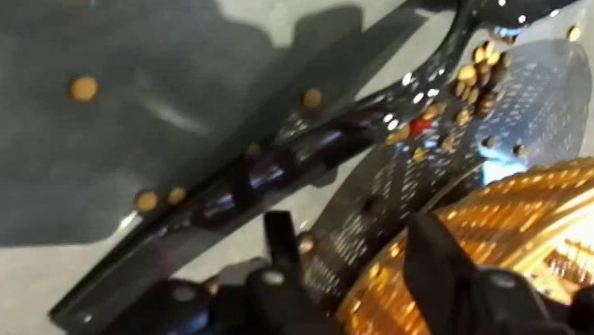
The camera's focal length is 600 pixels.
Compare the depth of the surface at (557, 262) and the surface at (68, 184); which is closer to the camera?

surface at (68, 184)

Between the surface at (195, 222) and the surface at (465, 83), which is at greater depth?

surface at (465, 83)

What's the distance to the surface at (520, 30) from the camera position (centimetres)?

21

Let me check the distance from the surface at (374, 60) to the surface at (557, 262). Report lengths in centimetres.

13

